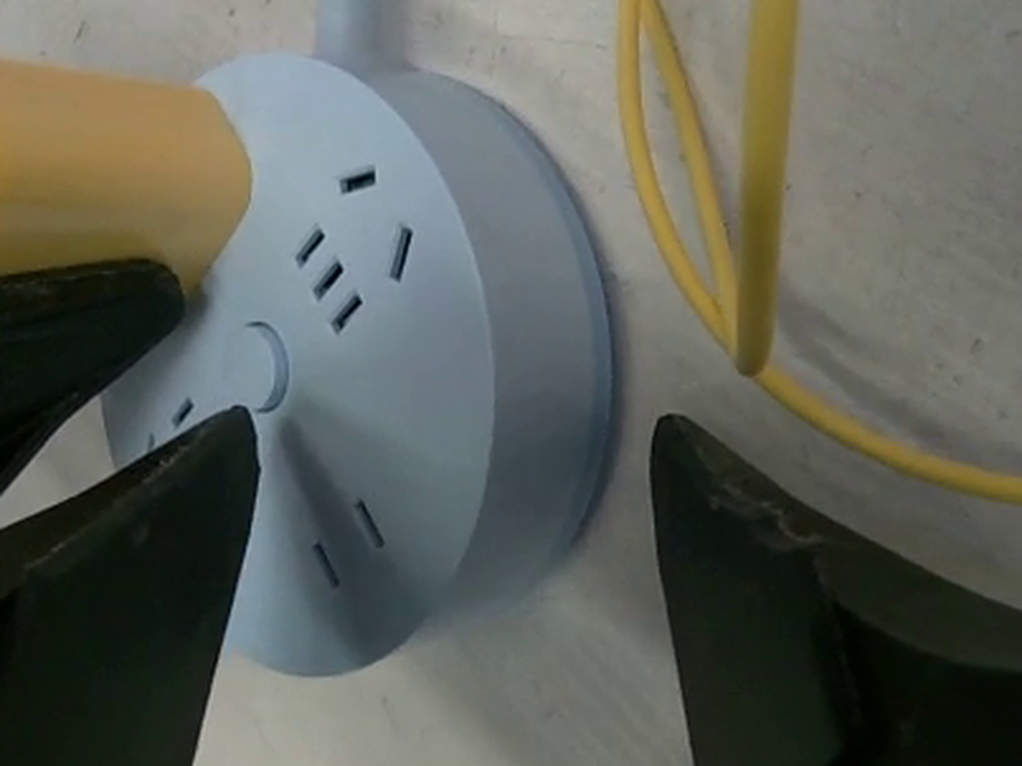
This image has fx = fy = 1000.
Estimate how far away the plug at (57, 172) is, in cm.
14.0
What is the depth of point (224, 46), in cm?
20.3
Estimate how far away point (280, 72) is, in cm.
15.1
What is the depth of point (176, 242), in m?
0.155
